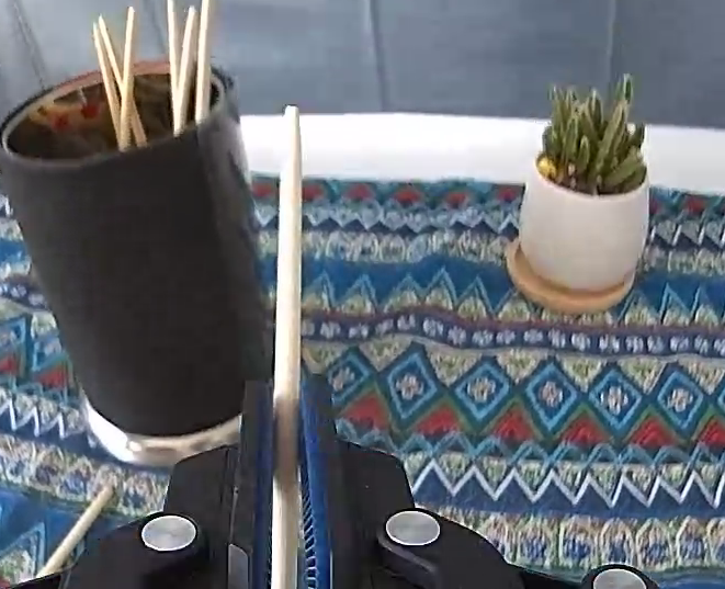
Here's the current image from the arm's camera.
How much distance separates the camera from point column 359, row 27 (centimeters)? 52.9cm
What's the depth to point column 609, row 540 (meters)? 0.269m
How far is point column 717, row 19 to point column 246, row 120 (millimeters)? 432mm
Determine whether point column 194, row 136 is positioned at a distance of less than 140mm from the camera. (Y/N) N
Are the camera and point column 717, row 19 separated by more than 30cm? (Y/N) Y
